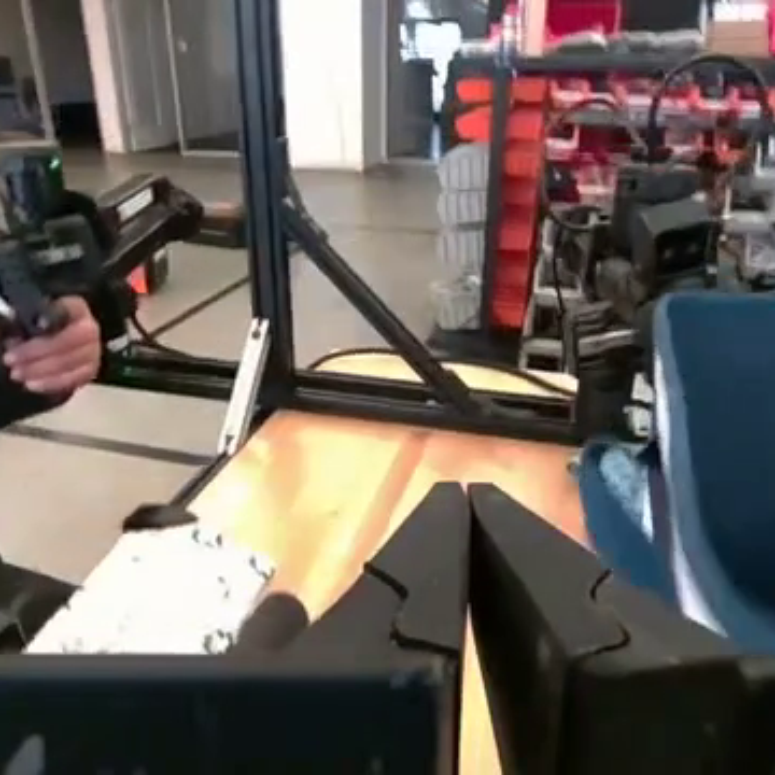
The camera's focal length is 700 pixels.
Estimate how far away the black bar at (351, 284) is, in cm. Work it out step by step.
Actual size ≈ 29.4 cm
Endpoints: (282, 209), (472, 414)
Size in pixels = √((472 - 282)² + (414 - 209)²) = 280 px
Distance from the camera = focal length · actual size / size in pixels = 700 · 29.4 / 280 = 73.5 cm
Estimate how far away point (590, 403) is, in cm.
70.1
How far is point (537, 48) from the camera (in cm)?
239.7
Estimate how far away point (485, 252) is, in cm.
271.0
